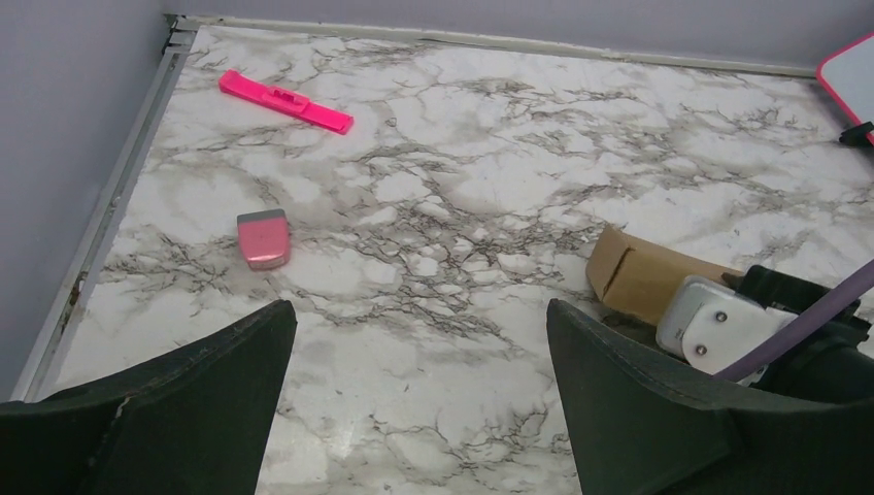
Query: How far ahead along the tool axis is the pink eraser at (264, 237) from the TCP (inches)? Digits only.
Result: 7.5
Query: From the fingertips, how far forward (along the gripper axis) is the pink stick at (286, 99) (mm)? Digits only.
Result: 380
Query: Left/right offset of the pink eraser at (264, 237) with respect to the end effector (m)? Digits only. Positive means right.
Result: -0.152
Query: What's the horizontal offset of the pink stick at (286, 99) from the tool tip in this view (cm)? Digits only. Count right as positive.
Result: -16.7
